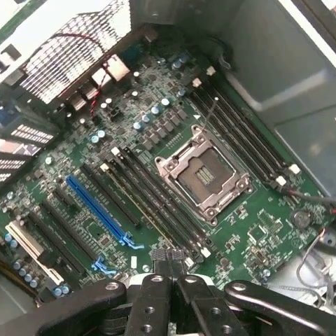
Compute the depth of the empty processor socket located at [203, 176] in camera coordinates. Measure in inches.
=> That's 12.6 in.
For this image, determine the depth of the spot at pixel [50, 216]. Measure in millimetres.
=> 296 mm.
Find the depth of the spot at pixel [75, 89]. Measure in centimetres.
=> About 28.6 cm.
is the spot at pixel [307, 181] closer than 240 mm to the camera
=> No
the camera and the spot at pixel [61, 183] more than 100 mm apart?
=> Yes
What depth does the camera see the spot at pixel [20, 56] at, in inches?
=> I'd say 6.2 in.
